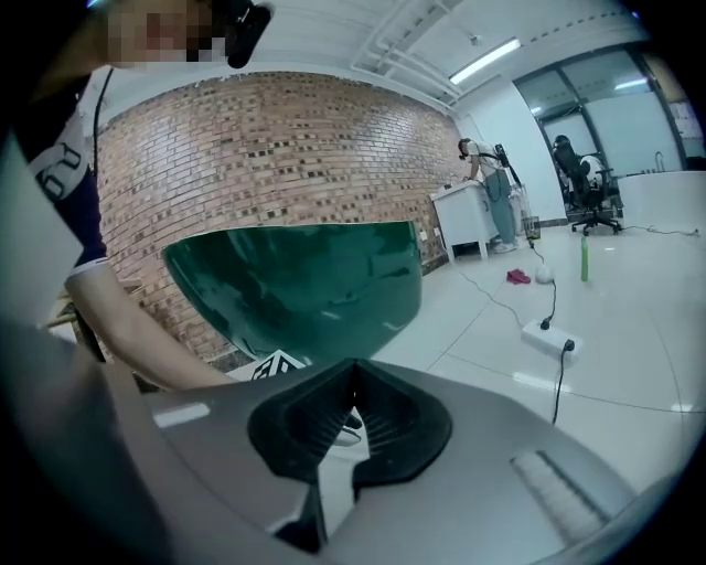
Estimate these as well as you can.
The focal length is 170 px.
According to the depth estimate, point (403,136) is 151.5 cm from the camera.
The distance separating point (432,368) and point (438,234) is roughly 161.9 cm.
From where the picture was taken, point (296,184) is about 104.3 cm away.
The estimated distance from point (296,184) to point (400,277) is 95.5 cm.
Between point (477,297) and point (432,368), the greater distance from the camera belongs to point (477,297).
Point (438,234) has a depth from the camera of 173.4 cm.
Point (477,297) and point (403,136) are 186.2 cm apart.
